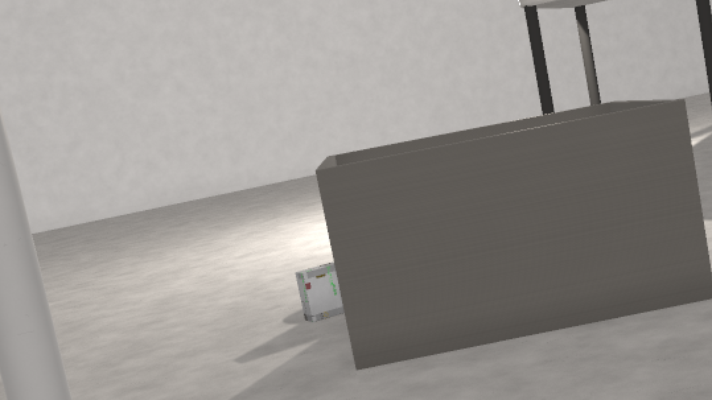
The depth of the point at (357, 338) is 106.0 cm.
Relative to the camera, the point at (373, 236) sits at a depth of 104.9 cm.
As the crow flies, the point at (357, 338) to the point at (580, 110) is 48.3 cm.
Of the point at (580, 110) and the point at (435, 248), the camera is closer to the point at (435, 248).
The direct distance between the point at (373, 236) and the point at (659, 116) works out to 33.1 cm.
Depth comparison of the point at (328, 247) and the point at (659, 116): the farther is the point at (328, 247).
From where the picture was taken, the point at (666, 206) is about 104.2 cm away.
